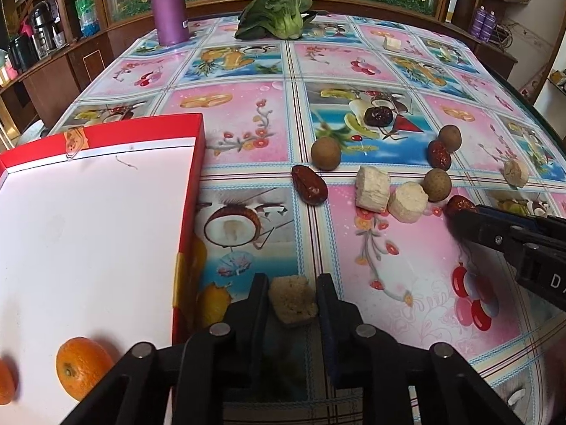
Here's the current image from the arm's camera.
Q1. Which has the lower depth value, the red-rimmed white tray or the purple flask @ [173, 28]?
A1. The red-rimmed white tray

